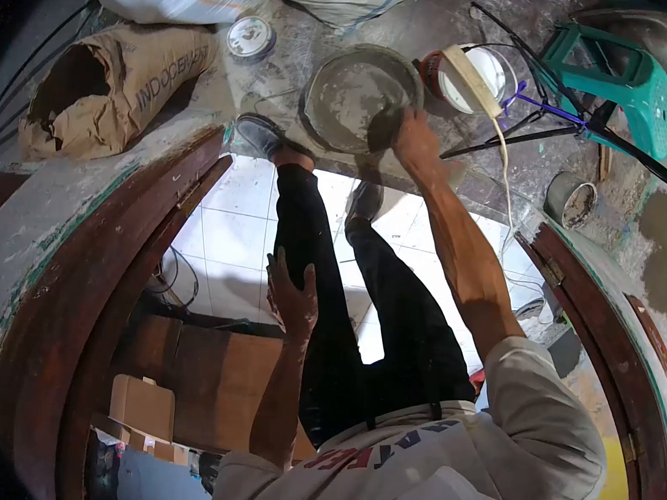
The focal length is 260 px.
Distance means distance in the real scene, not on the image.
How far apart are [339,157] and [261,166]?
1.062ft

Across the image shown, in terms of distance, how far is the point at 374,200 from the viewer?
0.982m

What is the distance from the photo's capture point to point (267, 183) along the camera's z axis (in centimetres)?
97.1

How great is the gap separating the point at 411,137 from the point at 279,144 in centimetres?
41.0

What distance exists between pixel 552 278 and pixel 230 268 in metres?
1.450

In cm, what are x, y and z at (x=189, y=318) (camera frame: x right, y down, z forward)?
(-93.2, 42.7, 145.4)

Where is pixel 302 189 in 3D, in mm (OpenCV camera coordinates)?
(-85, -164, 695)

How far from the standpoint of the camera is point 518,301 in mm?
1506

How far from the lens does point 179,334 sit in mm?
1242

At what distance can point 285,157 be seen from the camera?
707 mm

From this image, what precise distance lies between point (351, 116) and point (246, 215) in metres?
0.628

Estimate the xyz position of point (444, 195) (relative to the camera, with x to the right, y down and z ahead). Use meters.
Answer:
(0.172, -0.085, 0.374)

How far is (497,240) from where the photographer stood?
1.169 meters

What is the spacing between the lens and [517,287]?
4.630 feet

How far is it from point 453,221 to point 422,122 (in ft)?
0.708

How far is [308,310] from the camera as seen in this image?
496 millimetres

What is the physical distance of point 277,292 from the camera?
523 mm

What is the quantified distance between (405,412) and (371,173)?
697 mm
